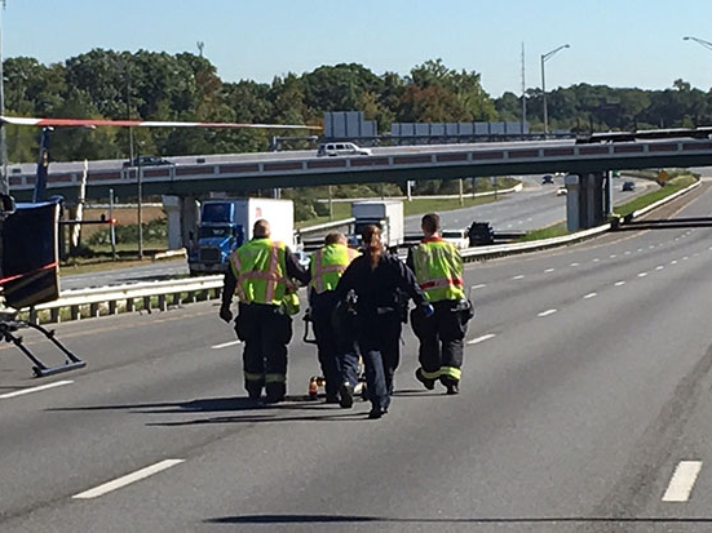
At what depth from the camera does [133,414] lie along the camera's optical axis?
1660 centimetres

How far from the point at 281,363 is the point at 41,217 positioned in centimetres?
585

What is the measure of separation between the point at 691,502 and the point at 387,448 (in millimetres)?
3164

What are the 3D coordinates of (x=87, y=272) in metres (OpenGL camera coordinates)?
(-11.23, -0.27, -77.30)

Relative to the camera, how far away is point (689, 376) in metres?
20.2

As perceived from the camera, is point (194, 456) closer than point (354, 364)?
Yes

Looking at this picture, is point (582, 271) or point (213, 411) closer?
point (213, 411)

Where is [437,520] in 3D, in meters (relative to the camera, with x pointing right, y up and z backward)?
(0.46, -1.46, -10.66)

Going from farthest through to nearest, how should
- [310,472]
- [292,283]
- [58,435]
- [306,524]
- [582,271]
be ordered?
1. [582,271]
2. [292,283]
3. [58,435]
4. [310,472]
5. [306,524]

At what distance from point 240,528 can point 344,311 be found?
5998 mm

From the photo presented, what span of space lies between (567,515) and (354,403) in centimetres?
649

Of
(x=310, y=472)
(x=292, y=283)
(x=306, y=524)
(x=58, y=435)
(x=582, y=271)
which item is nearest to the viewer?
(x=306, y=524)

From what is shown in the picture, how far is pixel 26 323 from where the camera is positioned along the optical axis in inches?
836

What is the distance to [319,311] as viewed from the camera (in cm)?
1688

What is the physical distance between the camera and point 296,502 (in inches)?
447

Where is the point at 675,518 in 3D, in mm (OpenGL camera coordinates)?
(1831, -1447, -10771)

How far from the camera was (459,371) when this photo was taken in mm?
17974

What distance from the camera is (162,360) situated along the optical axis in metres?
23.1

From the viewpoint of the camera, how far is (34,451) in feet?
45.9

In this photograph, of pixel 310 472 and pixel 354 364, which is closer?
pixel 310 472

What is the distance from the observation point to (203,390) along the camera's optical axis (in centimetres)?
1895

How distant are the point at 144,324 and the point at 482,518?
21581 mm

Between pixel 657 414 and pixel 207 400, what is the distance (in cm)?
432
